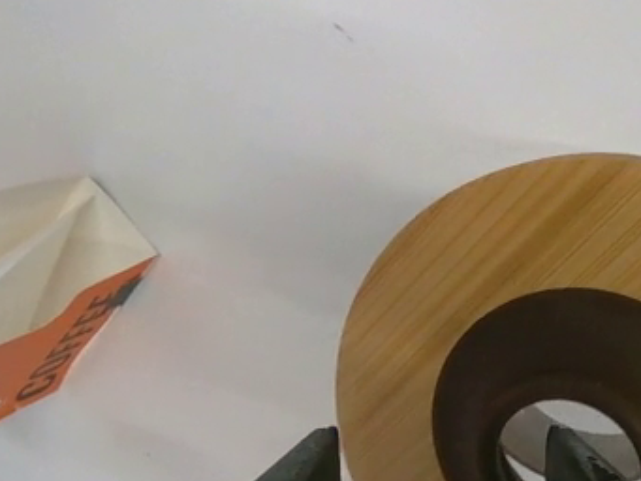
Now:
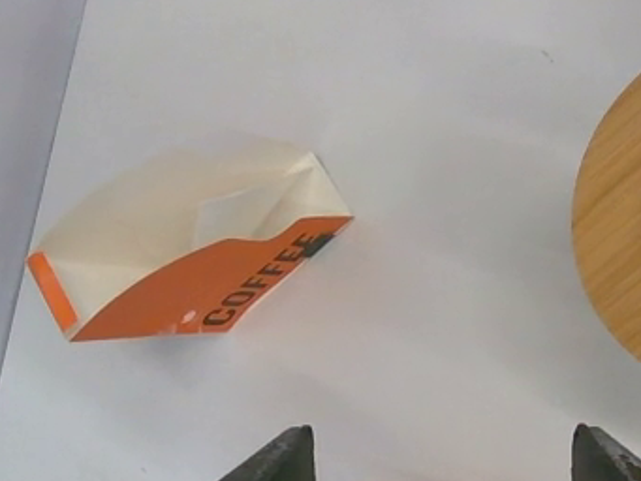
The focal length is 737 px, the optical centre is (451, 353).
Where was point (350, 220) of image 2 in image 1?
[155, 259]
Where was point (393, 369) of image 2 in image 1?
[246, 427]
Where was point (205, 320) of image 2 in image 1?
[19, 397]
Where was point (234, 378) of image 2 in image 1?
[79, 439]
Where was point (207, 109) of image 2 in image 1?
out of view
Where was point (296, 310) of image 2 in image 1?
[124, 364]
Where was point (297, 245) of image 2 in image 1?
[96, 305]
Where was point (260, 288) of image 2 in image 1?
[74, 348]
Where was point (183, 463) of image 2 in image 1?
out of view
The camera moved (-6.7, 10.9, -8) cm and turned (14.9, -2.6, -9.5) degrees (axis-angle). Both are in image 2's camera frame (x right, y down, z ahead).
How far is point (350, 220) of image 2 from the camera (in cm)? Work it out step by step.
Match in image 1: (155, 259)
Lens distortion: small
Corrected for the turn = (155, 259) rotated by (-14.9, 2.6, 9.5) degrees = (198, 407)
Shift in y = 407 - 220 = 187 px
Pixels from centre = 407 - 353 = 54 px
Depth = (focal length × move down - pixels from centre × move ahead) / shift = (737 × 10.9 - 54 × (-8)) / 187 = (8033.3 - (-432)) / 187 = 8465.3 / 187 = 45.3 cm
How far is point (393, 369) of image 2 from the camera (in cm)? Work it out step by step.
Match in image 1: (246, 427)
Lens distortion: small
Corrected for the turn = (246, 427) rotated by (-14.9, 2.6, 9.5) degrees = (245, 593)
Shift in y = 593 - 369 = 224 px
Pixels from centre = 593 - 353 = 240 px
Depth = (focal length × move down - pixels from centre × move ahead) / shift = (737 × 10.9 - 240 × (-8)) / 224 = (8033.3 - (-1920)) / 224 = 9953.3 / 224 = 44.4 cm
